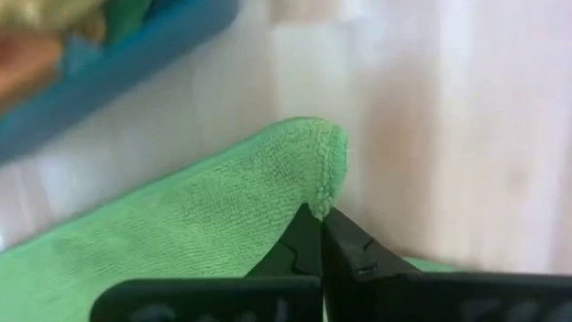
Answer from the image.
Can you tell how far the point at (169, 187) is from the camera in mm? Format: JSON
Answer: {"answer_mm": 156}
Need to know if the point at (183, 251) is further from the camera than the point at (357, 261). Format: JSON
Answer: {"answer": true}
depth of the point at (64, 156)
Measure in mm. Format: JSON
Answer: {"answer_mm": 164}
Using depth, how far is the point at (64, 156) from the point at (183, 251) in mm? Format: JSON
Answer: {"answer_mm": 85}
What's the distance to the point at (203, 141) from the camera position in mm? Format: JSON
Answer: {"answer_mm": 159}
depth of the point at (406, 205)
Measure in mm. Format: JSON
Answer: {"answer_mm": 165}
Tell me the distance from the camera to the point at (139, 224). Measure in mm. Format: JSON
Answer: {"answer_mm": 161}
